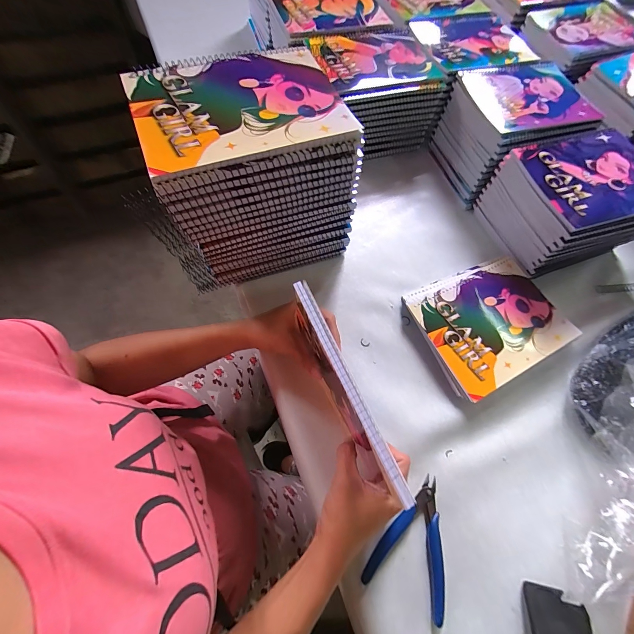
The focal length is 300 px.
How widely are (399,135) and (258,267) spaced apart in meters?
0.366

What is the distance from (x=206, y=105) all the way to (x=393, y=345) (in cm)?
34.7

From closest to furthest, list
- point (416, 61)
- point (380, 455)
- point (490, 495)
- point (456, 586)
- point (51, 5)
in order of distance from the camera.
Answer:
point (380, 455), point (456, 586), point (490, 495), point (416, 61), point (51, 5)

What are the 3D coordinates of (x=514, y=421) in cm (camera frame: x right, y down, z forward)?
(25.5, 13.3, 38.1)

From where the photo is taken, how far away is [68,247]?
1.300 m

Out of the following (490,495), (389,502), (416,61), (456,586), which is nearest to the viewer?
(389,502)

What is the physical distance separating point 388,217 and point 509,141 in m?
0.204

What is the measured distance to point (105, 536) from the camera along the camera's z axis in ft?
0.656

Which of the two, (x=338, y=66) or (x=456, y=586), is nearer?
(x=456, y=586)

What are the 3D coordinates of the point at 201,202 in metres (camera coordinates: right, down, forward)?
(-0.107, -0.108, 0.279)

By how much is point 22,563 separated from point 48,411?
0.296 ft

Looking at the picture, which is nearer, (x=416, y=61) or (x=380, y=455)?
(x=380, y=455)

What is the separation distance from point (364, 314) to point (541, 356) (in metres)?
0.239

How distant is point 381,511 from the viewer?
0.925 feet

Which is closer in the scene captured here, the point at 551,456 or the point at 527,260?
the point at 551,456

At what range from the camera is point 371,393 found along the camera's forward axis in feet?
1.268

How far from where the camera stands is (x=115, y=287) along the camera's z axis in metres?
1.271

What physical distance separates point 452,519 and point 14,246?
1741mm

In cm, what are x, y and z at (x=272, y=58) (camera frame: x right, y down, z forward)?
(-4.8, -28.5, 31.9)

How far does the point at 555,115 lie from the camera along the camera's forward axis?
0.444 meters

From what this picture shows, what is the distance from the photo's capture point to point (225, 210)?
29.7cm

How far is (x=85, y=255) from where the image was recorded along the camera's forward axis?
1.292 m

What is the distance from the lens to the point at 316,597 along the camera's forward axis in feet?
0.869
